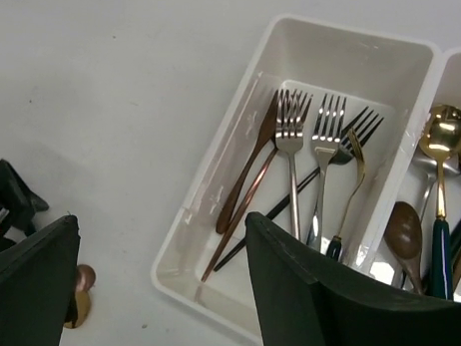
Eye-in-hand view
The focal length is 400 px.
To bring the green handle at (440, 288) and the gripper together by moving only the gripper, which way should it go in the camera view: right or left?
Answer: Right
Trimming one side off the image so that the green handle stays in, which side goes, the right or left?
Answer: Left
